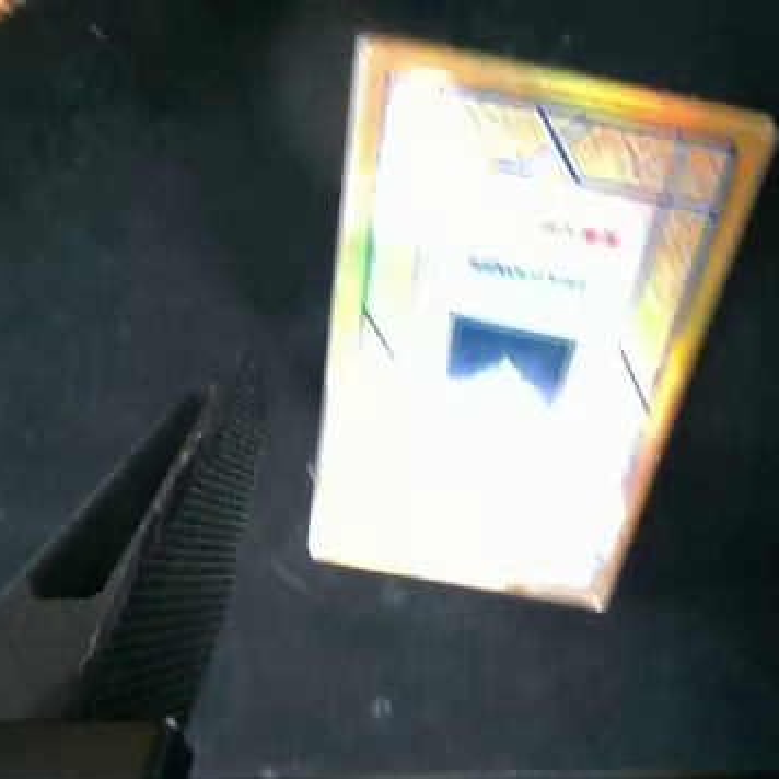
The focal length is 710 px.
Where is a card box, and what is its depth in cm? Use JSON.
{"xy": [526, 329], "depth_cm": 11.6}
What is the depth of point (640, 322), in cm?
11.5
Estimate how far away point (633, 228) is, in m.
0.108
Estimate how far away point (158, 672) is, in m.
0.080
